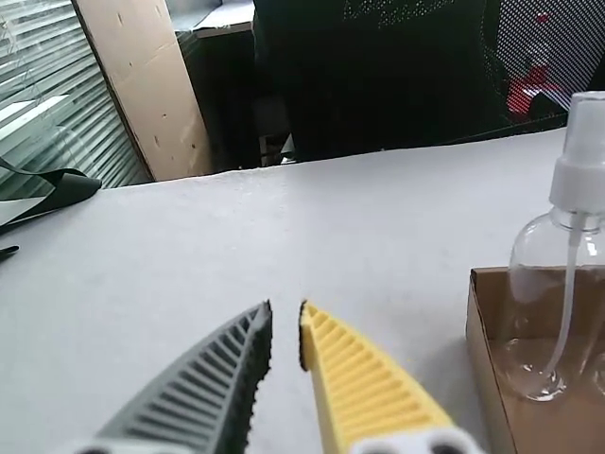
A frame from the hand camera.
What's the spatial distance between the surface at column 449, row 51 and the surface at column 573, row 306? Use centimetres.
42.1 cm
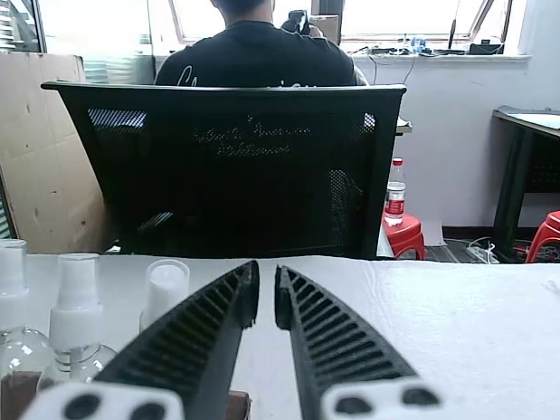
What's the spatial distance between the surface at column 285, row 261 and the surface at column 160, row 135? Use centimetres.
24.9 cm
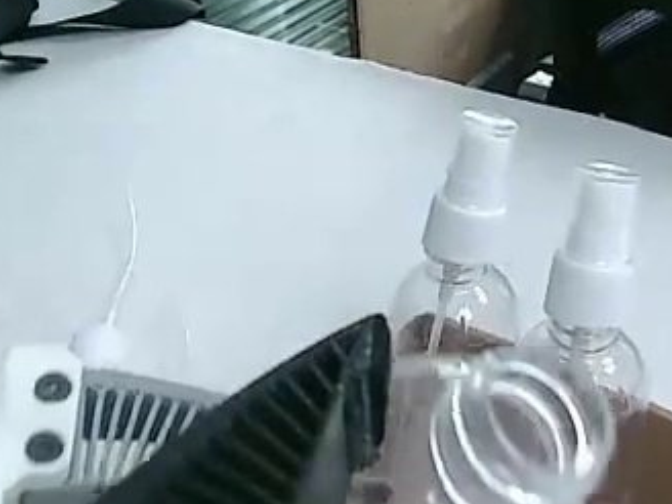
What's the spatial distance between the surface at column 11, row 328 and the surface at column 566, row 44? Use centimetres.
48.3 cm
